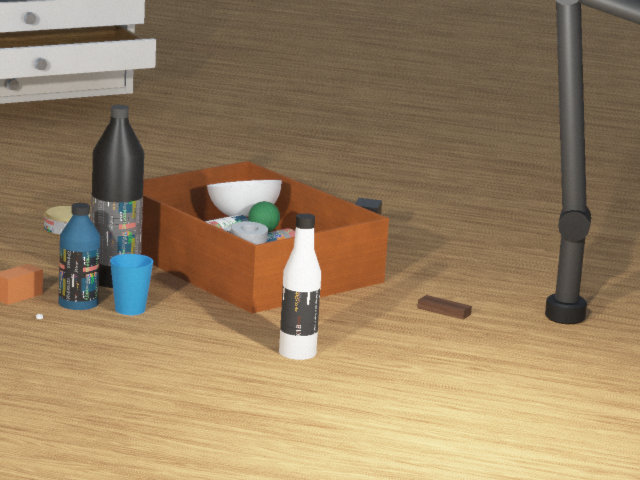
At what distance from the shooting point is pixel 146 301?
347.1 cm

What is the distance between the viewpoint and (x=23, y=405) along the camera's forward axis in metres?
3.076

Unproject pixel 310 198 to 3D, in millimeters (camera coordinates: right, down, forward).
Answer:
(-17, -76, 3796)

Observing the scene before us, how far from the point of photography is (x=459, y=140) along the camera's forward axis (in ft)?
15.099

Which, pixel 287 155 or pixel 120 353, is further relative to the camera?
pixel 287 155

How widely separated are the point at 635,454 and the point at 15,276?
109.3cm

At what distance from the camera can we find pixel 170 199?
3826 mm

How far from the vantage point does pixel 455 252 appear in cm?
386.5

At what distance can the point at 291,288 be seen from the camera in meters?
3.279

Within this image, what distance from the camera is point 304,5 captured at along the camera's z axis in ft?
19.190

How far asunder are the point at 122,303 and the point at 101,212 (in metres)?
0.182

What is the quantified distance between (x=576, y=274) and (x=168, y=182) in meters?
0.788

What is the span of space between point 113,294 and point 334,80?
5.340 ft

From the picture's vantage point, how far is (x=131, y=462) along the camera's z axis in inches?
114.55

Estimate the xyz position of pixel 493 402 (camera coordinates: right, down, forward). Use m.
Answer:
(0.267, 0.250, 3.192)

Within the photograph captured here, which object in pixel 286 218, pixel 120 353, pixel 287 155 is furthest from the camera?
pixel 287 155

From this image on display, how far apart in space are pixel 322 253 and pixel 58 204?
0.675 m

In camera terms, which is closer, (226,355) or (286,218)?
(226,355)

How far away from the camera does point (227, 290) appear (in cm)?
354.0

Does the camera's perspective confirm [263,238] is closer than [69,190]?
Yes

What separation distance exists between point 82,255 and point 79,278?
0.041 m

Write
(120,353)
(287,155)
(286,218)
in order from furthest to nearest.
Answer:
1. (287,155)
2. (286,218)
3. (120,353)

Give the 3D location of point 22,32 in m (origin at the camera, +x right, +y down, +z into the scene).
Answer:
(-0.669, -0.467, 4.669)
